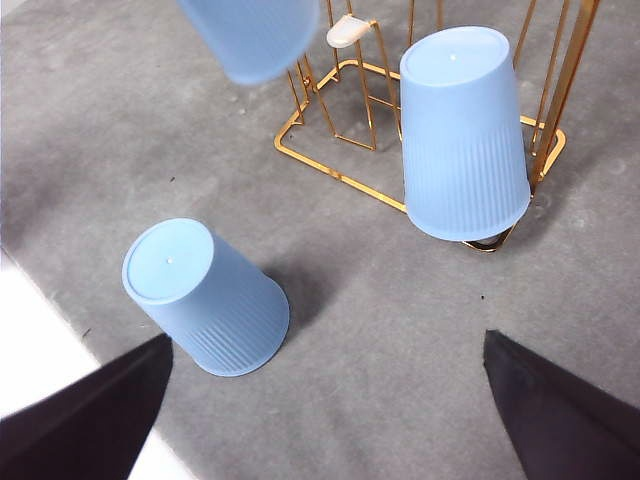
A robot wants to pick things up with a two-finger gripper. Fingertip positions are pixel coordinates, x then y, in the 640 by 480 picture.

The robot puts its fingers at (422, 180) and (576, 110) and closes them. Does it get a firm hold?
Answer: No

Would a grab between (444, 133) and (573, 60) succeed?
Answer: No

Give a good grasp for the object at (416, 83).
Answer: [[394, 145], [526, 72]]

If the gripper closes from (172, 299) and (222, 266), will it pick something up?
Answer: No

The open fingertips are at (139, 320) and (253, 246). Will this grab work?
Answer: Yes

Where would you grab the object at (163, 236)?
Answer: [[150, 343], [248, 239]]

